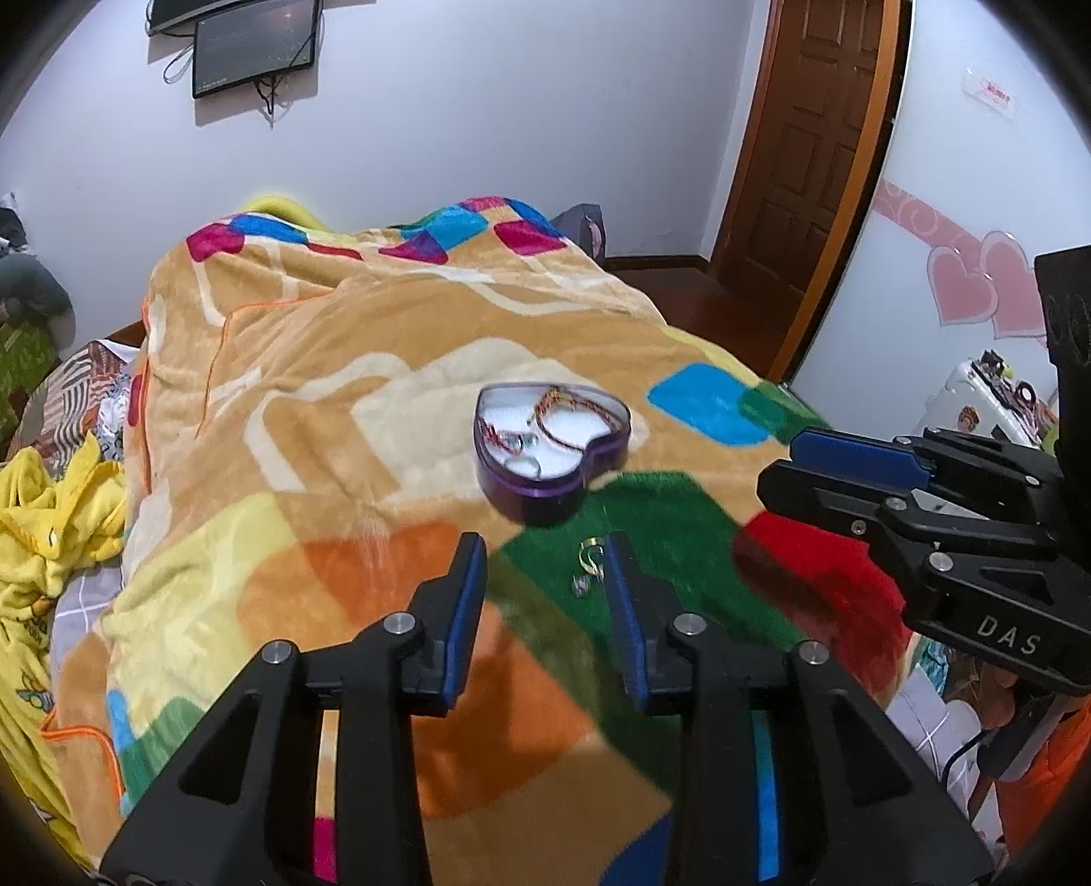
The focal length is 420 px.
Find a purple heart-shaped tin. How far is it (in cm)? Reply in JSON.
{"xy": [550, 449], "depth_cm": 24.9}
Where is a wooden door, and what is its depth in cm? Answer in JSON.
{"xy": [811, 136], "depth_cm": 118.4}
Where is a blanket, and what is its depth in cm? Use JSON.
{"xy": [287, 381], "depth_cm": 28.7}
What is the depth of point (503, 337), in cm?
35.4
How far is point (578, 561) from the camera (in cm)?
21.6
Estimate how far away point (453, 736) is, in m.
0.126
